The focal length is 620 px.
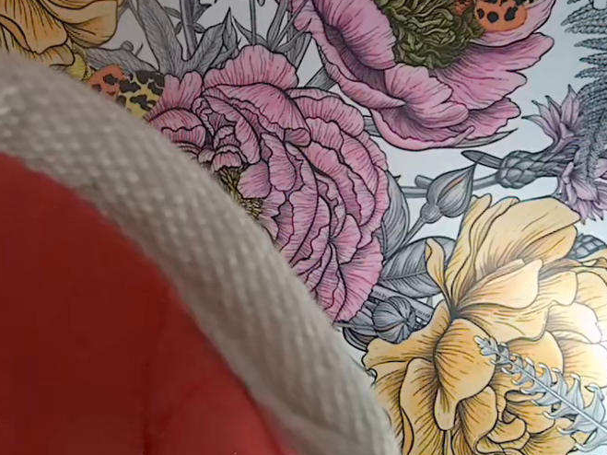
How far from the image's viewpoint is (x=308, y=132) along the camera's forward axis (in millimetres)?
716

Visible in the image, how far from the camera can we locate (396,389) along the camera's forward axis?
805 mm

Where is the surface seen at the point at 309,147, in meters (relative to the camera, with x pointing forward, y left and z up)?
(0.721, 0.000, 0.088)

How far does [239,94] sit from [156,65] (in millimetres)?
100

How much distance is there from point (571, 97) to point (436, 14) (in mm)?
173

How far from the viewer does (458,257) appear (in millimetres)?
778

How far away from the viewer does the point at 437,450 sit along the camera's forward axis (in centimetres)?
83.1

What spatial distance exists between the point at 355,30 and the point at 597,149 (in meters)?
0.296

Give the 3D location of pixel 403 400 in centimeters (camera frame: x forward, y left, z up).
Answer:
(81.0, -10.6, -18.8)

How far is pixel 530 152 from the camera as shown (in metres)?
0.761

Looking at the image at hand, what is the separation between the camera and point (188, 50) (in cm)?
67.2

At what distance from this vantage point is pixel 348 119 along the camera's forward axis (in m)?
0.720

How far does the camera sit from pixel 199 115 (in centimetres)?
69.2

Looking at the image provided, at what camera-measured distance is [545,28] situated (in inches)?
28.76

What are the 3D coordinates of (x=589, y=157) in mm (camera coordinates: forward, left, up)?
(773, -304, 78)
